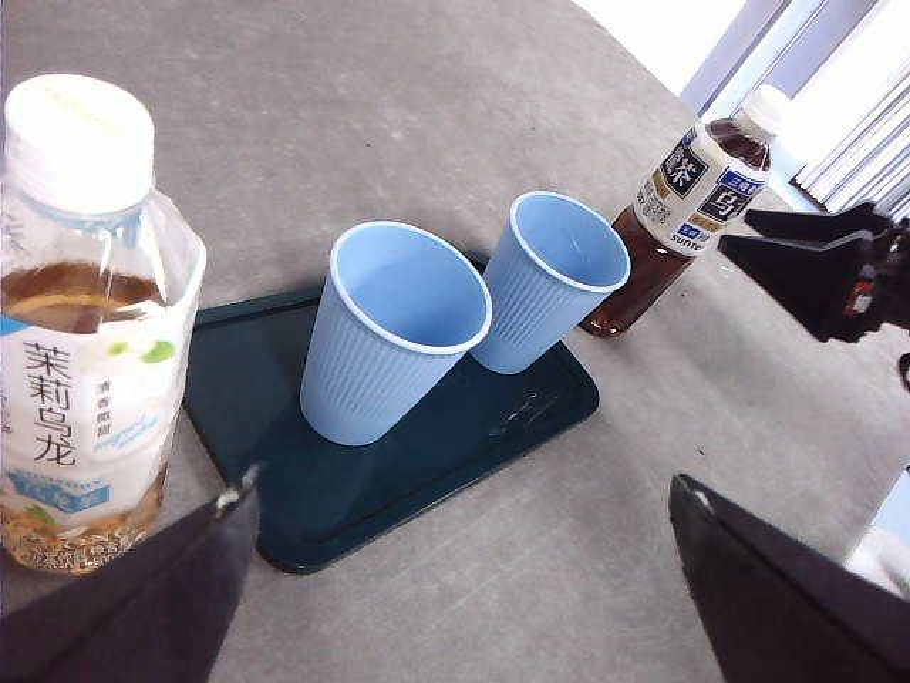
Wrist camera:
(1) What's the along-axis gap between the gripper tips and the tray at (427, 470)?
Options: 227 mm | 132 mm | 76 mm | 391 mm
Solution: 227 mm
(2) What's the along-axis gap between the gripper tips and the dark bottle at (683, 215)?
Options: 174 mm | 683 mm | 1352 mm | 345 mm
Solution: 345 mm
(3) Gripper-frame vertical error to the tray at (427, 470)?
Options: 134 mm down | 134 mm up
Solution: 134 mm down
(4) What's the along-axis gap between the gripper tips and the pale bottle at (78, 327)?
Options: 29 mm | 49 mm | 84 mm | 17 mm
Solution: 49 mm
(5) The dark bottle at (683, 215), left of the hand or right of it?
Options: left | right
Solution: right
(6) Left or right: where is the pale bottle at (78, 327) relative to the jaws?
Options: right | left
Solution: left
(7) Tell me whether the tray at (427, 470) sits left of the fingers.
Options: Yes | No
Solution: Yes
